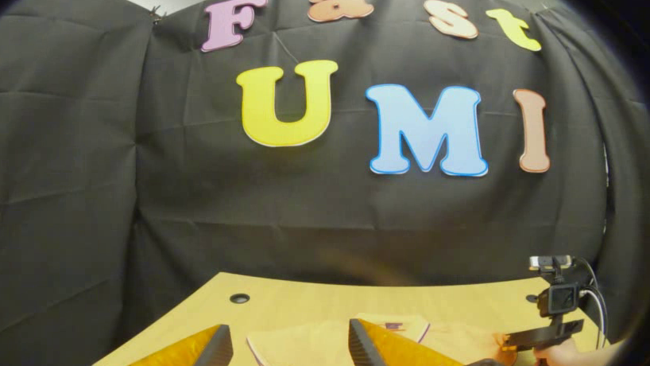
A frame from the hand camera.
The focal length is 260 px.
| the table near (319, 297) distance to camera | 0.652 m |
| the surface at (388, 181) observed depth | 0.768 m |
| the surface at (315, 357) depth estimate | 0.381 m |
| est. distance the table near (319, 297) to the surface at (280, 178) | 0.442 m |
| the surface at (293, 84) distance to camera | 0.850 m |
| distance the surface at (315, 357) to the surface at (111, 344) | 0.944 m |
